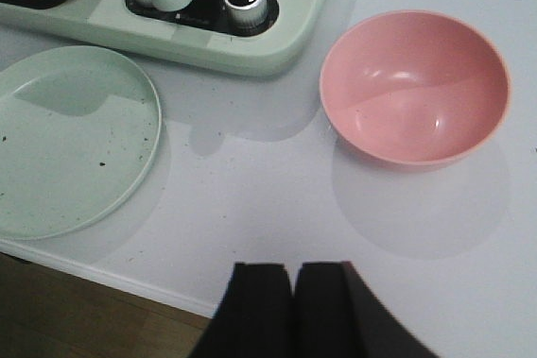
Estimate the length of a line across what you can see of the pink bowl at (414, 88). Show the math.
Actual span: about 13.2 cm
Edge pixels: (333, 47), (495, 128)
Apparent span = sqrt((495 - 333)^2 + (128 - 47)^2) = 181 px
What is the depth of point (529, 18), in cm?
42.7
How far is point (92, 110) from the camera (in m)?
0.419
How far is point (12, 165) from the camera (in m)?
0.402
